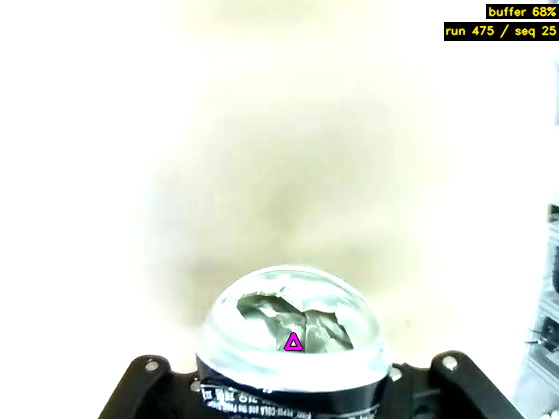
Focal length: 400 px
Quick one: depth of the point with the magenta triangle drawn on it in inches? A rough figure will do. about 5 inches
